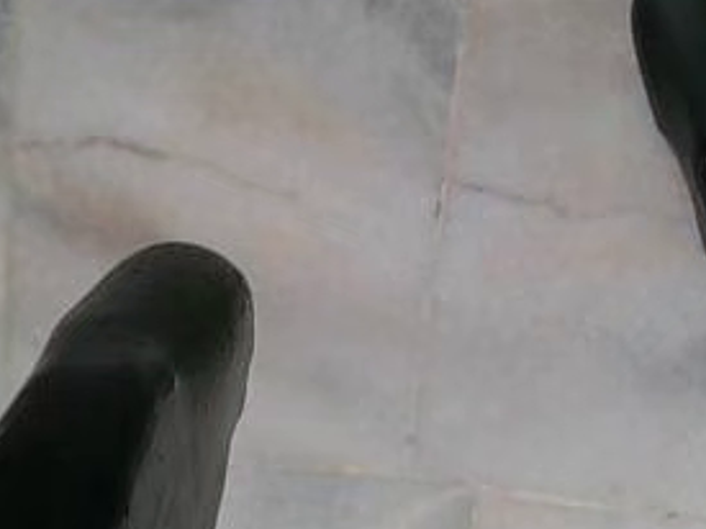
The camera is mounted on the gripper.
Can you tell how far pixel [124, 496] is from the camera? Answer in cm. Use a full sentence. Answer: The range from the camera to pixel [124, 496] is 6.6 cm.
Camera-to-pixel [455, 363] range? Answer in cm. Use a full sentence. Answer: From where the picture was taken, pixel [455, 363] is about 57.5 cm away.
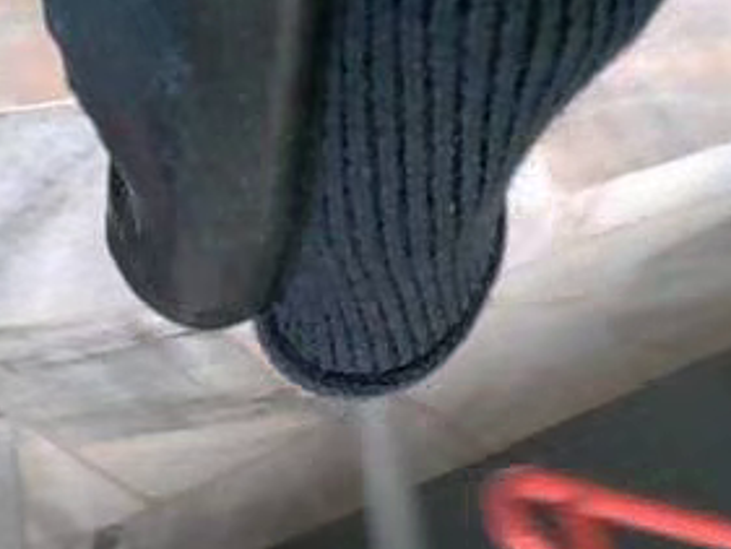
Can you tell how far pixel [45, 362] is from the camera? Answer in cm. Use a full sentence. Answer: The range from the camera to pixel [45, 362] is 95.7 cm.
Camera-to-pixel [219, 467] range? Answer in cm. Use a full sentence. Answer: From where the picture was taken, pixel [219, 467] is about 112.8 cm away.
